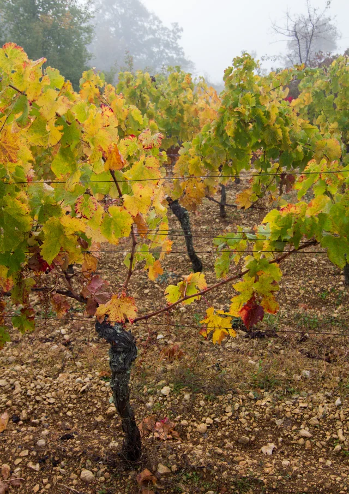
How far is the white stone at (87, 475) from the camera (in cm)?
218.8
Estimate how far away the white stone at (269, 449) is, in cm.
236.3
